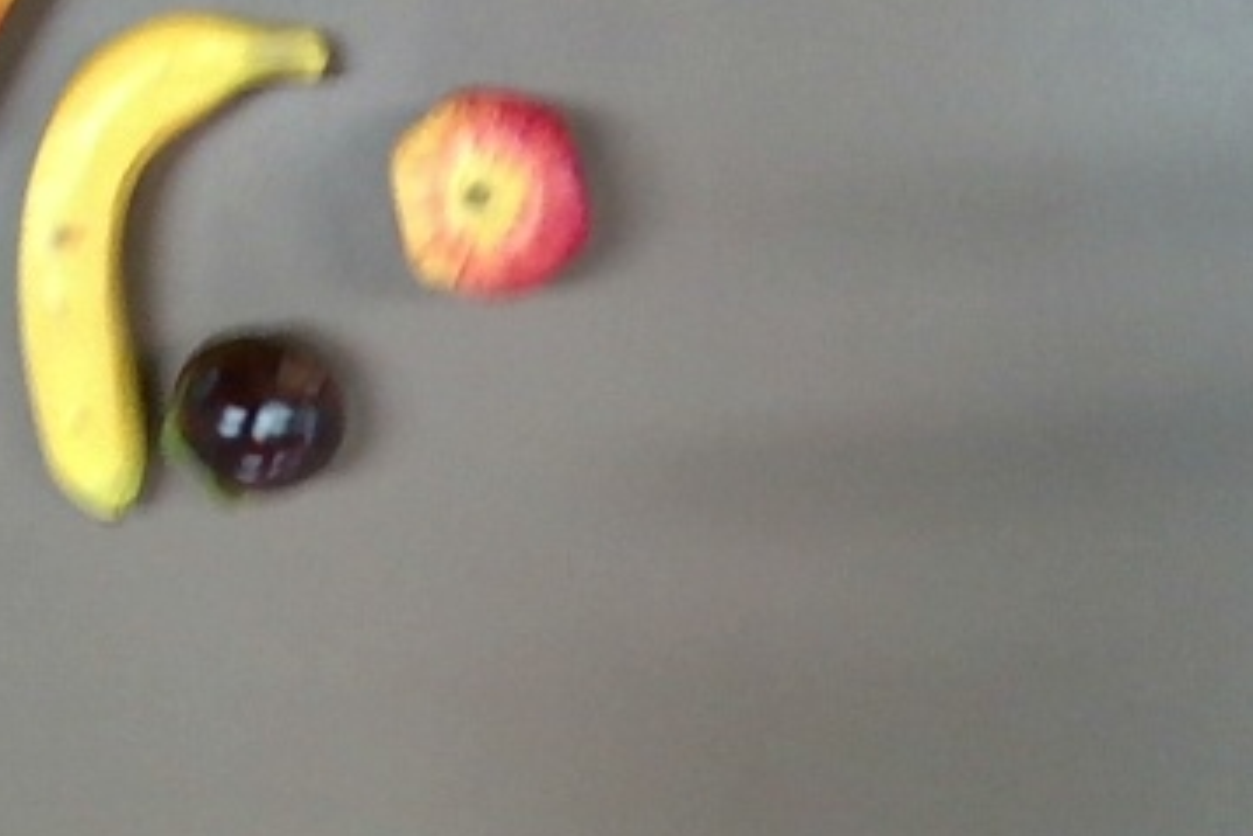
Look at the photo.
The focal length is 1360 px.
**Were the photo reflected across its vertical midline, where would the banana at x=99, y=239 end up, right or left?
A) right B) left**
A

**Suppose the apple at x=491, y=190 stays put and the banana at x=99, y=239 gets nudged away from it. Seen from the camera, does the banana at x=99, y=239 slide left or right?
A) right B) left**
B

